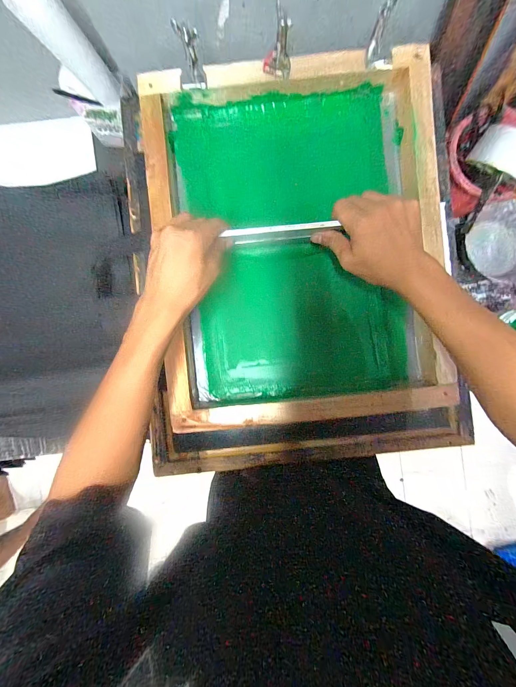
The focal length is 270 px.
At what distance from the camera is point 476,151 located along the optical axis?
431mm

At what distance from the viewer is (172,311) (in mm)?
285

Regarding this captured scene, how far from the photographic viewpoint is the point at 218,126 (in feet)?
1.339

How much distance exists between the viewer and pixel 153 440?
41.8 cm

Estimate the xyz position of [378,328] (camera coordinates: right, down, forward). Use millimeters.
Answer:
(187, -23, 413)

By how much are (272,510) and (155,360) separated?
266 mm

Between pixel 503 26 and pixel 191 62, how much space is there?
512 mm

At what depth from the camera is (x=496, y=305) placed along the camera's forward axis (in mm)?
554

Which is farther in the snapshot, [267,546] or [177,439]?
[177,439]

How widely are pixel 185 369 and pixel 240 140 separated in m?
0.359

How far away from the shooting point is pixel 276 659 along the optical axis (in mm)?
279

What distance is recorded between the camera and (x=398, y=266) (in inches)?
12.05

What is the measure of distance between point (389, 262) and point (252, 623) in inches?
17.02

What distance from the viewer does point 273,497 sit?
386 mm

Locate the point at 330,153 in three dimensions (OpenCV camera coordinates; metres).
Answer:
(0.112, -0.294, 0.412)

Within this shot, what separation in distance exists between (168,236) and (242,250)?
14.4 centimetres

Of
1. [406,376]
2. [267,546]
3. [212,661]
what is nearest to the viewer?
[212,661]

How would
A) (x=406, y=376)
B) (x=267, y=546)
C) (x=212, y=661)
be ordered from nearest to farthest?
(x=212, y=661) → (x=267, y=546) → (x=406, y=376)

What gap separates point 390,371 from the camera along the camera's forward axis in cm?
40.2

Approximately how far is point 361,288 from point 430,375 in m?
0.161

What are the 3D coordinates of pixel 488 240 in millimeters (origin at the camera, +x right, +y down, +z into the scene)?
(468, -210, 540)

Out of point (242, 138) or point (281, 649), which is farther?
point (242, 138)

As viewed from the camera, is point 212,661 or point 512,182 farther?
point 512,182
